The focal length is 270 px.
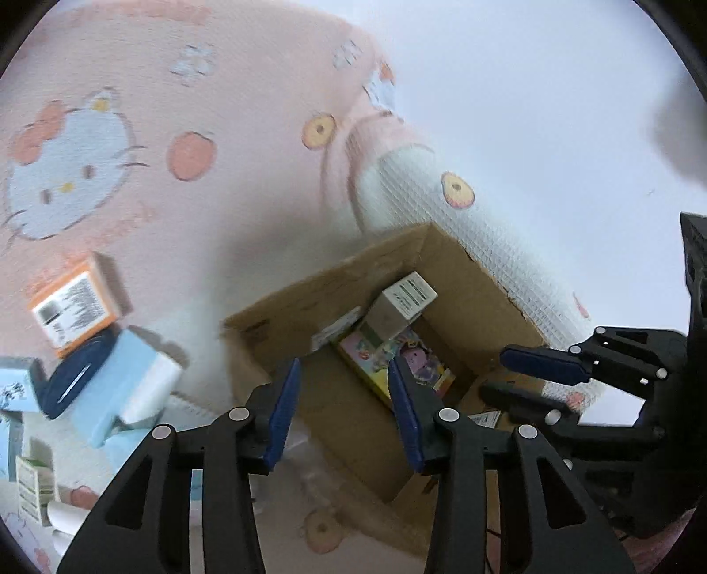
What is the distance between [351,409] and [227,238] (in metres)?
0.294

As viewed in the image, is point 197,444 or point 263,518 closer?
point 197,444

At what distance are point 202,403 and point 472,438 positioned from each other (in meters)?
0.325

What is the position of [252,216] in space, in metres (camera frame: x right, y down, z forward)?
(-0.145, -0.118, 0.383)

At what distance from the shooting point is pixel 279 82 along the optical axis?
0.294m

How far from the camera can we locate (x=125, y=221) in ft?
0.794

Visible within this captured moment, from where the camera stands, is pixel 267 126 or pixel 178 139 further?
pixel 267 126

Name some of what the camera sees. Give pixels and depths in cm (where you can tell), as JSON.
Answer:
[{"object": "white box", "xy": [400, 304], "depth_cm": 31.2}, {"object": "flat colourful carton", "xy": [368, 358], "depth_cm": 35.6}, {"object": "small green-and-white box", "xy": [32, 485]}, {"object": "stiff orange-and-white carton", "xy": [73, 304]}, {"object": "open brown cardboard box", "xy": [283, 309]}]

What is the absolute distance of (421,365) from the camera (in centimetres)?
37.7

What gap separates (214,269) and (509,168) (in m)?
0.465

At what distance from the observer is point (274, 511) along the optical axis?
0.238 metres

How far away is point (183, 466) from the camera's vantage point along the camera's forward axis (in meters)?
0.059

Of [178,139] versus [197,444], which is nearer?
[197,444]

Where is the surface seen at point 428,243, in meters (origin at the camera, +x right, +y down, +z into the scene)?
(0.108, -0.069, 0.352)

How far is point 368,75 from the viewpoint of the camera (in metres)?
0.353

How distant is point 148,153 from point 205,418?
1.074 feet

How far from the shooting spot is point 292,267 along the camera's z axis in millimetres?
442

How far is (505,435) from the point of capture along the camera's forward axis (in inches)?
2.69
